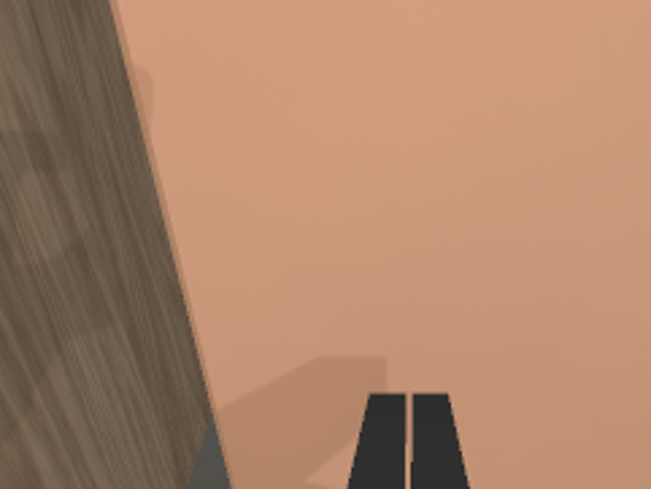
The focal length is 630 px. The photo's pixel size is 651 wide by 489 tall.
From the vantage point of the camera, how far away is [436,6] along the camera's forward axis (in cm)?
9.2

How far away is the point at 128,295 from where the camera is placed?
82.8 centimetres

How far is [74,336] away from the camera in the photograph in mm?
702

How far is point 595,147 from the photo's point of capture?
0.326ft

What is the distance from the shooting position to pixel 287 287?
12.3cm
